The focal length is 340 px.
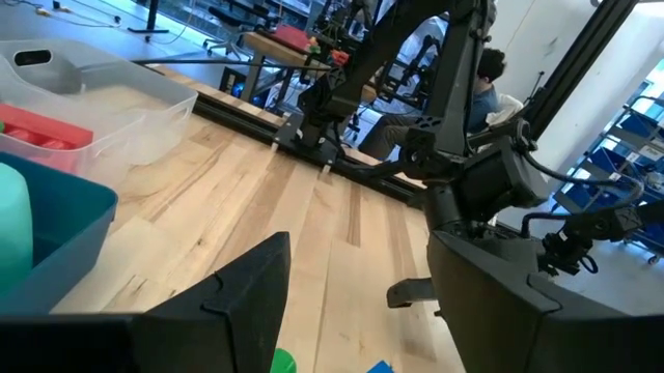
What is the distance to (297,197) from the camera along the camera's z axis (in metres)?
0.525

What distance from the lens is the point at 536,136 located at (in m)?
0.590

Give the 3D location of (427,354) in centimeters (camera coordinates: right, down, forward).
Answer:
(10.0, 17.7, 35.8)

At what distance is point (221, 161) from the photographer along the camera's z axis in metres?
0.525

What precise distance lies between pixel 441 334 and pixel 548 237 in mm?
513

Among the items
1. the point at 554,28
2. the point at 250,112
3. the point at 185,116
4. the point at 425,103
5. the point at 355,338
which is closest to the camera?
the point at 355,338

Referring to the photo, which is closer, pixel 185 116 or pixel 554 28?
pixel 185 116

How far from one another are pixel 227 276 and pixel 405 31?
50.2cm

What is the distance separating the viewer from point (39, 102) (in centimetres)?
39.0

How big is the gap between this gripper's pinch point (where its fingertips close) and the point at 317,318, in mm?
256

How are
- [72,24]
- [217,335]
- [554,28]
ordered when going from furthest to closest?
[554,28], [72,24], [217,335]

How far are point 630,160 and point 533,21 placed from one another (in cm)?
183.0

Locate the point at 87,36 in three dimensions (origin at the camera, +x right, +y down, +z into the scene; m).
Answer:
(-2.202, -1.368, 2.971)

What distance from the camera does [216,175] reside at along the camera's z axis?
484 mm

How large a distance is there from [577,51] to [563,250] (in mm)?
407

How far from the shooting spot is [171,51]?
11.518 feet

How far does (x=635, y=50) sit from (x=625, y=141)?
3.000ft

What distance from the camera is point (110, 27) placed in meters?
3.420

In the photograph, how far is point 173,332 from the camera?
0.135 ft

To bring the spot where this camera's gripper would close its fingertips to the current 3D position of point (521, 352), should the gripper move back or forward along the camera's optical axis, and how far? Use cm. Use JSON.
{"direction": "back", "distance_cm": 4.6}

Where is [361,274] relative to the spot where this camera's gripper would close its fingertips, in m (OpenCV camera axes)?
(0.025, 0.089, 0.320)

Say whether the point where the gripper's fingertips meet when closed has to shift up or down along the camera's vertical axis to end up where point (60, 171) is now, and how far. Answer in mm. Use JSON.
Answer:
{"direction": "up", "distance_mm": 34}

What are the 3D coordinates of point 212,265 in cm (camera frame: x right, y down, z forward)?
(-12.4, 7.7, 34.0)

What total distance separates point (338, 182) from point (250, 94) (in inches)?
59.61

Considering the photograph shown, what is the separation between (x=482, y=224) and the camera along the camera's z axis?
0.363 m

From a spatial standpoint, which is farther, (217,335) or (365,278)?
(365,278)
